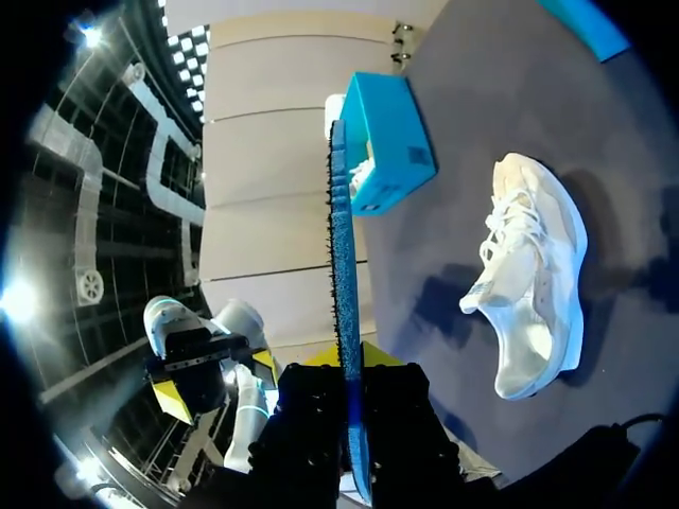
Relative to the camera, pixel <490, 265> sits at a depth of 19.1 centimeters.
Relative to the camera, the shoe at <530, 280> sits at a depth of 14.4 centimeters.
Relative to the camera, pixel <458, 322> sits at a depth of 41.5 centimeters.
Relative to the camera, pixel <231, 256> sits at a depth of 156.7 centimeters.
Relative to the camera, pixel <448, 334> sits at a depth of 45.4 centimeters.
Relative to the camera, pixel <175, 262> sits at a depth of 449.7 centimeters.
